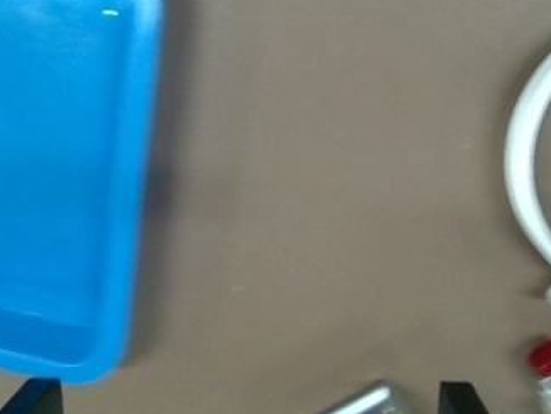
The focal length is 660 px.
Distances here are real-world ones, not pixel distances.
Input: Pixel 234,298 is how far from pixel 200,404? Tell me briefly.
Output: Measured point to point, pixel 200,404 and pixel 234,298 are 0.081m apart.
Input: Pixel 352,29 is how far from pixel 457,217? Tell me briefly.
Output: Measured point to point, pixel 457,217 and pixel 352,29 are 0.122m apart.
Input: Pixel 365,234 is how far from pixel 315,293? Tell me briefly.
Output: Measured point to point, pixel 315,293 and pixel 365,234 are 0.049m apart.
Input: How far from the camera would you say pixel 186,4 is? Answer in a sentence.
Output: From where the picture was taken, pixel 186,4 is about 0.360m away.
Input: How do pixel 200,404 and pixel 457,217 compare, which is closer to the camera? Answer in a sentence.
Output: In the depth comparison of pixel 200,404 and pixel 457,217, the closer one is pixel 457,217.
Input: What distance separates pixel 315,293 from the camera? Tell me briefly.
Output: In camera coordinates, pixel 315,293 has a depth of 0.400m.
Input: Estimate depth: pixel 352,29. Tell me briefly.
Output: The camera's distance to pixel 352,29 comes out to 0.351m.
